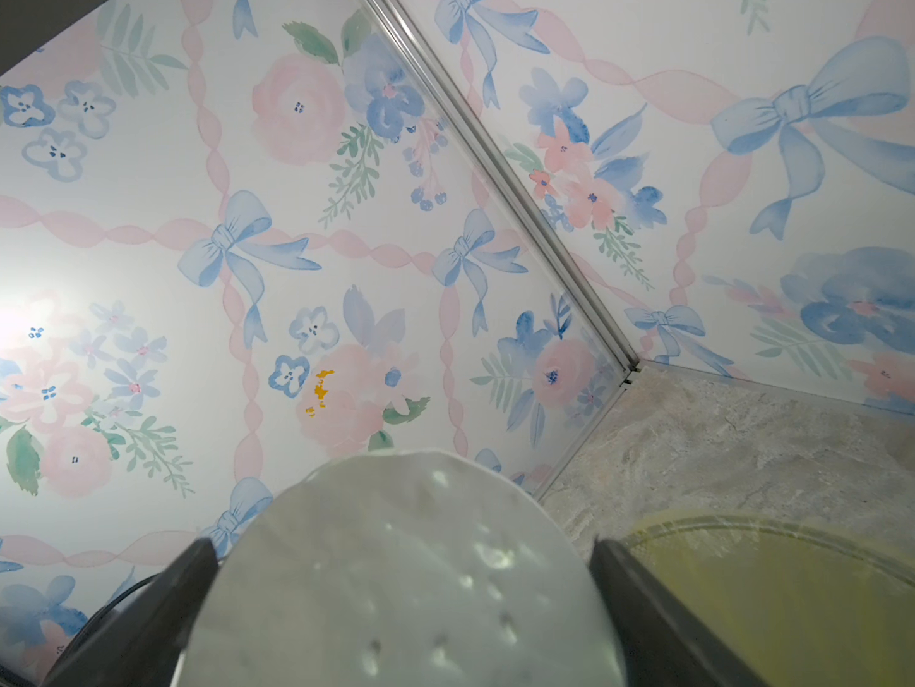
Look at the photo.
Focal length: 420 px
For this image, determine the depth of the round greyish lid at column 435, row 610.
7.4 centimeters

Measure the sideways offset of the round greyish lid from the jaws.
0.3 centimeters right

